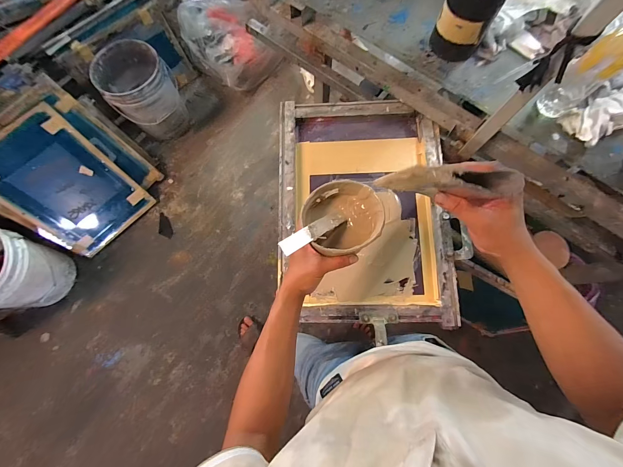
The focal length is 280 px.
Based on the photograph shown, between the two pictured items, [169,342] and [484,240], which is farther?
[169,342]

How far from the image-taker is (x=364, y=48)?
68.6cm

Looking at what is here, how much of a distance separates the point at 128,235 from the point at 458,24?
1.598 m

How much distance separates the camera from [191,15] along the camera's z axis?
1.562m

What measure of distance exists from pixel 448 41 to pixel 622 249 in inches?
23.80

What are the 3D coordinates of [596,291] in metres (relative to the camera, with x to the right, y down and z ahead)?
(1.091, 0.221, 1.072)

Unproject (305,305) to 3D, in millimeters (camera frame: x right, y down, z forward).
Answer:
(-13, 162, 635)

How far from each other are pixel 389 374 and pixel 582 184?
59.9 cm

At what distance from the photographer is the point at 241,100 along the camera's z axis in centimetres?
167.2

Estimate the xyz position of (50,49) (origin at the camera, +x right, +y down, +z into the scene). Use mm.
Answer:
(-1218, -860, 1308)

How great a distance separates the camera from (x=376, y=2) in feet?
2.253

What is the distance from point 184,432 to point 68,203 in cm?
114.5

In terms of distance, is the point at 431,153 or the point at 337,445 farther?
the point at 431,153

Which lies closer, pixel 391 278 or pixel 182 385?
pixel 391 278

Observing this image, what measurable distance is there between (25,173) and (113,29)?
80.5 cm

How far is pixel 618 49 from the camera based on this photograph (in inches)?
18.28

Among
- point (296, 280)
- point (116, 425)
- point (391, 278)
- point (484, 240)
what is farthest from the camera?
point (116, 425)

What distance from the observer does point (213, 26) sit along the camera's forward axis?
5.131 ft

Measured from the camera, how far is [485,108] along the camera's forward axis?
24.30 inches

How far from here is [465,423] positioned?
25.5 centimetres

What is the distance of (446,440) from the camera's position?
22.6 cm

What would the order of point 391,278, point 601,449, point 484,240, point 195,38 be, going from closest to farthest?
1. point 601,449
2. point 484,240
3. point 391,278
4. point 195,38

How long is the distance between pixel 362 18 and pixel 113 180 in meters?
1.297
